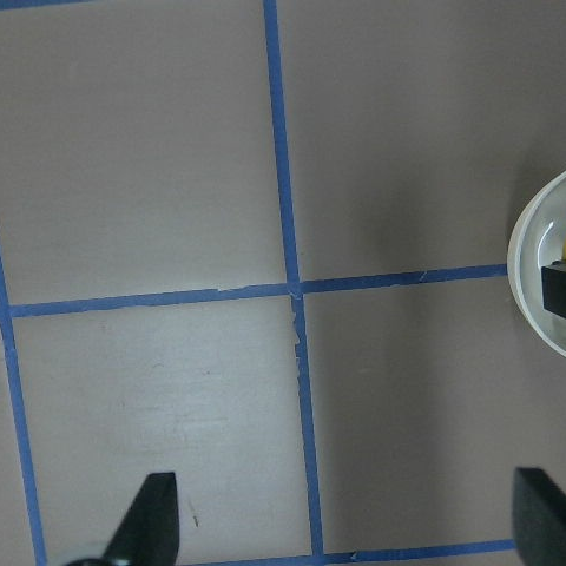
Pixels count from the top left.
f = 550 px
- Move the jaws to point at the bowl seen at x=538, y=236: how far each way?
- To point right at the bowl, I need to shift 175 mm to the right and 65 mm up.
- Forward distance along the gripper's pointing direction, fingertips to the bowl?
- Along where the gripper points, the separation between its tips and the bowl is 285 mm.
